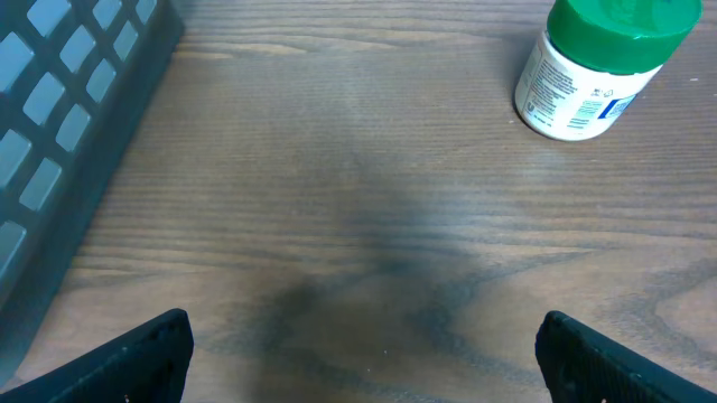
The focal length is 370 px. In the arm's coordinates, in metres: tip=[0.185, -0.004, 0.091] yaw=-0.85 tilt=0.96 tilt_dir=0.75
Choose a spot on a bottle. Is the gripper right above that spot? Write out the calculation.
Bottle: at (608, 40)
Going straight down, the gripper lands at: (365, 366)
Gap right in the picture ~ 0.122 m
Gap up in the picture ~ 0.140 m
Picture right, in the arm's axes = (cos(yaw), sin(yaw)) = (cos(-0.85), sin(-0.85)) = (0.660, -0.751)
Picture up, in the arm's axes = (-sin(yaw), cos(yaw)) = (0.751, 0.660)
Move = gap right * picture right + gap up * picture up = 0.122 * (0.660, -0.751) + 0.140 * (0.751, 0.660) = (0.186, 0.001) m
Goal = tip + move = (0.185, -0.004) + (0.186, 0.001) = (0.371, -0.003) m
Length of the move = sqrt(0.186**2 + 0.001**2) = 0.186 m
Lined up (within 0.02 m)? 0.186 >= 0.02, so no
